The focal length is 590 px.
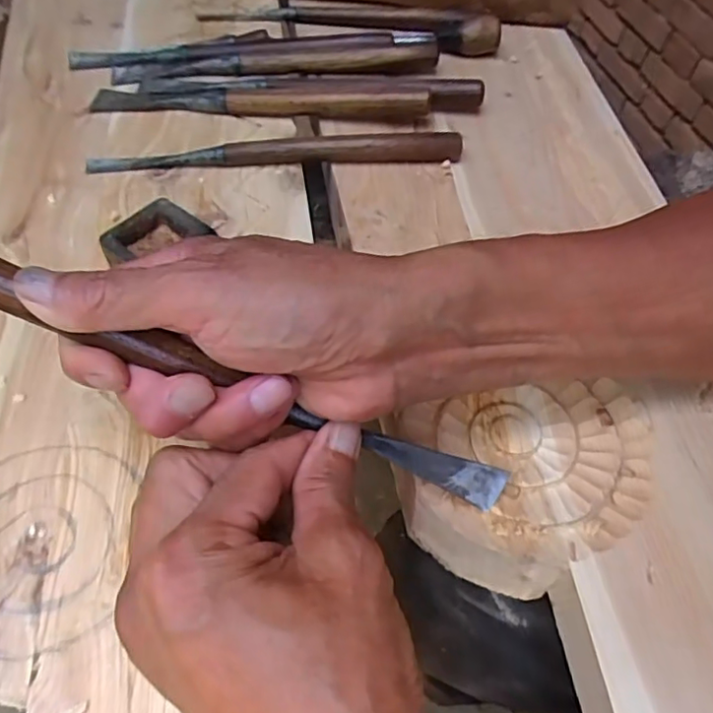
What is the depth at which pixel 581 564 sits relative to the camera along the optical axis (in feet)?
0.81

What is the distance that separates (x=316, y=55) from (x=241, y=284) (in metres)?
0.35

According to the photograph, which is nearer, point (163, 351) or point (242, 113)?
point (163, 351)

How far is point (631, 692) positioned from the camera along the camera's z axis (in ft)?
0.72

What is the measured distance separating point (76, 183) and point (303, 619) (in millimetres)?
346

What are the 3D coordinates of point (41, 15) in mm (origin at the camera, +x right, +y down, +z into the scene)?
(-285, -309, 536)

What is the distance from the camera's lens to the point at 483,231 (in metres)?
0.37

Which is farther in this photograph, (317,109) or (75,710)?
(317,109)

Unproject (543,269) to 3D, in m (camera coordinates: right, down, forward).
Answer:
(0.071, -0.033, 0.225)

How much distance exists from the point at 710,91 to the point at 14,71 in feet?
4.56

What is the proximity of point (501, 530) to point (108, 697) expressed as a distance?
0.549 feet

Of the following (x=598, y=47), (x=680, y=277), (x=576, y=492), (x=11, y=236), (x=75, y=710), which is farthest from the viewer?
(x=598, y=47)

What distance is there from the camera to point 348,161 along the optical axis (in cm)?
40.1

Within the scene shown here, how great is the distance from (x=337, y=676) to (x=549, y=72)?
0.48m

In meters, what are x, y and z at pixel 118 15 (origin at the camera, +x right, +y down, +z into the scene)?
(-0.214, -0.307, 0.533)

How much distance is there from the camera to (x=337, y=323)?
19.5cm

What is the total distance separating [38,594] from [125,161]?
0.28 meters

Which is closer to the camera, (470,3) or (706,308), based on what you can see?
(706,308)

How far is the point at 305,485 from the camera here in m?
0.22

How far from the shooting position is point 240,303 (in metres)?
0.19

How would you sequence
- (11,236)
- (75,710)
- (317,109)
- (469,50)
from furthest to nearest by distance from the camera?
(469,50) > (317,109) > (11,236) > (75,710)

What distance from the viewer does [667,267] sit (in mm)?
240

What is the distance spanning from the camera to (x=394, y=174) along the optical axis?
400 millimetres
